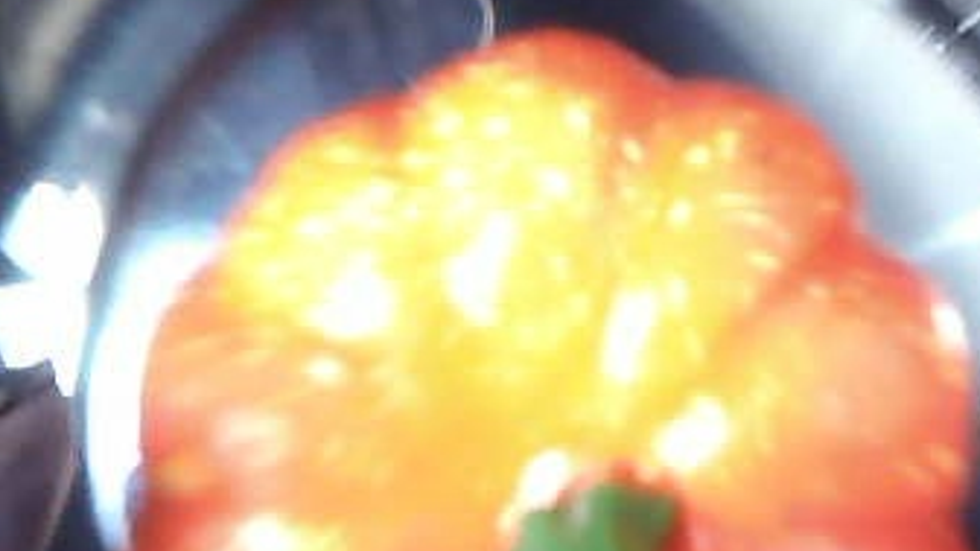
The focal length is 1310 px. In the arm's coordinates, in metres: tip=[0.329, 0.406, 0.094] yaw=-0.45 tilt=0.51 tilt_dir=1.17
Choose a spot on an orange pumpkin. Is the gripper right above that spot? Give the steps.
Orange pumpkin: at (450, 313)
Where the gripper would land: (532, 390)
Offset right in the image ~ -0.007 m
Offset up in the image ~ 0.008 m
Image right, in the arm's axes = (cos(yaw), sin(yaw)) = (cos(-0.45), sin(-0.45)) = (0.900, -0.435)
Image up, in the arm's axes = (-sin(yaw), cos(yaw)) = (0.435, 0.900)
Move = offset right * image right + offset up * image up = -0.007 * (0.900, -0.435) + 0.008 * (0.435, 0.900) = (-0.003, 0.010) m
New position = tip + move = (0.329, 0.406) + (-0.003, 0.010) = (0.326, 0.416) m
Length of the move = sqrt((-0.003)**2 + 0.010**2) = 0.010 m
Lined up (within 0.02 m)? 0.010 < 0.02, so yes
